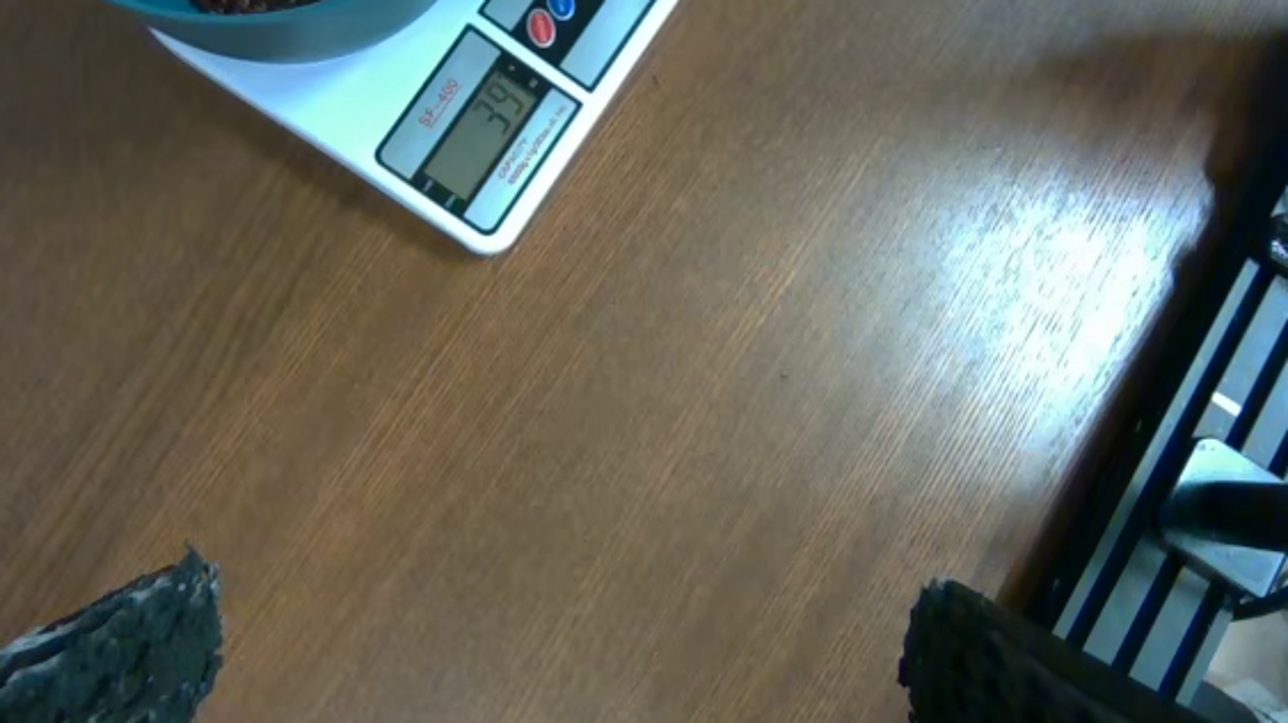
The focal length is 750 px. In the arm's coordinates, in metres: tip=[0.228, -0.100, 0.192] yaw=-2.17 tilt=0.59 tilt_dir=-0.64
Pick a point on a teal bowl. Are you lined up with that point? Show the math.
Teal bowl: pixel (296, 28)
Going straight down, the gripper lands at: (557, 505)
Error right in the picture ≈ -0.082 m
Error up in the picture ≈ 0.149 m
Picture right, in the arm's axes = (cos(yaw), sin(yaw)) = (cos(-2.17), sin(-2.17)) = (-0.564, -0.826)
Picture up, in the arm's axes = (-sin(yaw), cos(yaw)) = (0.826, -0.564)
Move = error right * picture right + error up * picture up = -0.082 * (-0.564, -0.826) + 0.149 * (0.826, -0.564) = (0.169, -0.016) m
Goal = tip + move = (0.228, -0.100) + (0.169, -0.016) = (0.397, -0.116) m
Distance to move = sqrt(0.169^2 + (-0.016)^2) = 0.170 m
Lined up (within 0.02 m)? 0.170 >= 0.02, so no
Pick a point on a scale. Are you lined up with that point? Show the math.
Scale: pixel (454, 110)
Going straight down, the gripper lands at: (557, 505)
Error right in the picture ≈ -0.043 m
Error up in the picture ≈ 0.156 m
Picture right, in the arm's axes = (cos(yaw), sin(yaw)) = (cos(-2.17), sin(-2.17)) = (-0.564, -0.826)
Picture up, in the arm's axes = (-sin(yaw), cos(yaw)) = (0.826, -0.564)
Move = error right * picture right + error up * picture up = -0.043 * (-0.564, -0.826) + 0.156 * (0.826, -0.564) = (0.153, -0.052) m
Goal = tip + move = (0.228, -0.100) + (0.153, -0.052) = (0.381, -0.152) m
Distance to move = sqrt(0.153^2 + (-0.052)^2) = 0.162 m
Lined up (within 0.02 m)? 0.162 >= 0.02, so no
